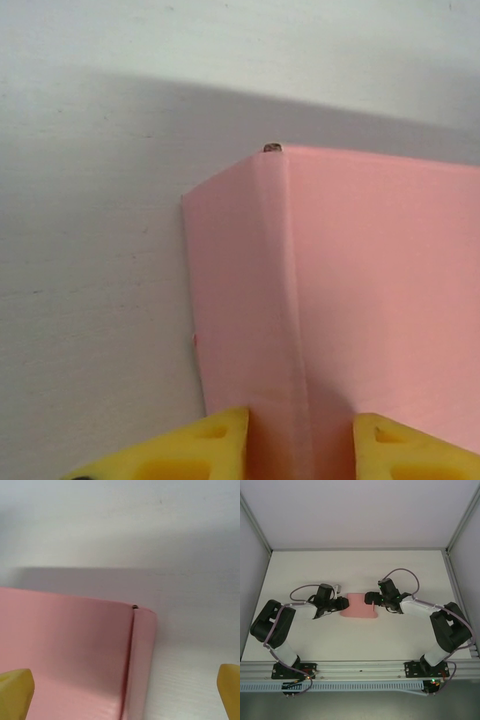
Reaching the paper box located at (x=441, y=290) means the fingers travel 3.3 cm to the right, 1.7 cm up and 3.2 cm forward.
